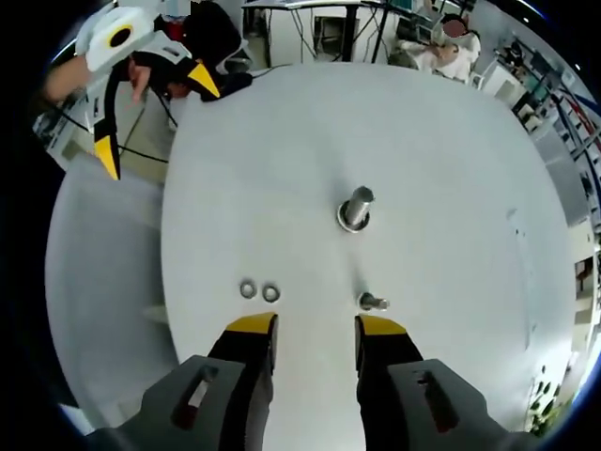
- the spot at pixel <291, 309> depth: 19.5 cm
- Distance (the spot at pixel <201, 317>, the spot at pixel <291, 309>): 10.7 cm
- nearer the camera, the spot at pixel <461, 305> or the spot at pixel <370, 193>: the spot at pixel <370, 193>
